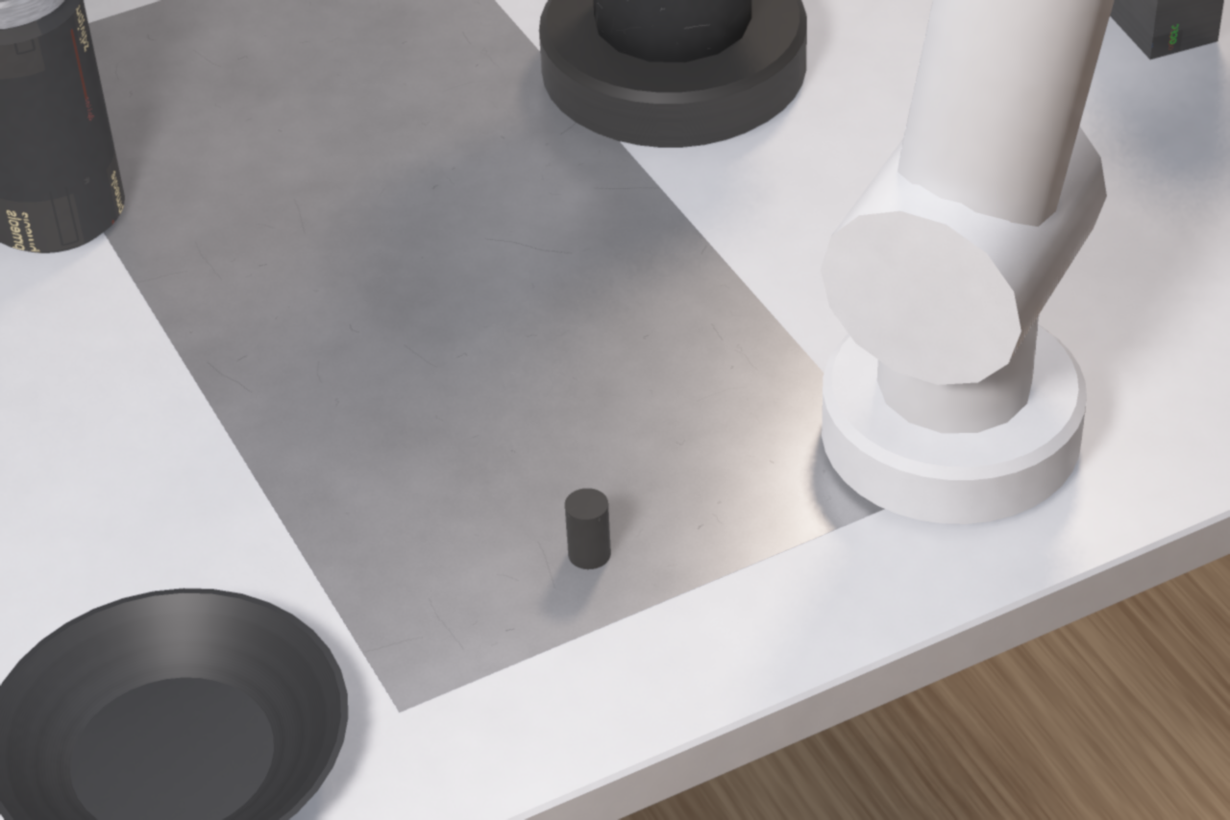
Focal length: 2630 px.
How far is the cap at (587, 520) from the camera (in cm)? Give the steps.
Physical span ~ 3.6 cm
Endpoints: (585, 488), (590, 568)
Apparent span = sqrt((590 - 585)**2 + (568 - 488)**2) = 80 px
Depth = focal length * physical span / apparent span = 2630 * 3.6 / 80 = 118.3 cm
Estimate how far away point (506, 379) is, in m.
1.224
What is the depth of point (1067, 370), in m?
1.164
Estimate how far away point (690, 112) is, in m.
1.326
